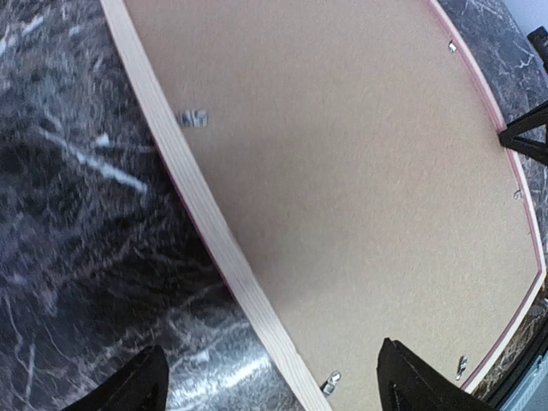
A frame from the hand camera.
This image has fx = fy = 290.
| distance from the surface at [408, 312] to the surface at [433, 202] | 8.5 centimeters. |
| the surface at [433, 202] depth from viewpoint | 20.1 centimeters. |
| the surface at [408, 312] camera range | 18.4 centimeters. |
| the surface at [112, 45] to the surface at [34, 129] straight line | 7.3 centimeters. |
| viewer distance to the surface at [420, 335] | 18.6 centimeters. |
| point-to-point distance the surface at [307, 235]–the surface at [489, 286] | 19.8 centimeters. |
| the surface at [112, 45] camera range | 15.4 centimeters. |
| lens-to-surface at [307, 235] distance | 16.9 centimeters. |
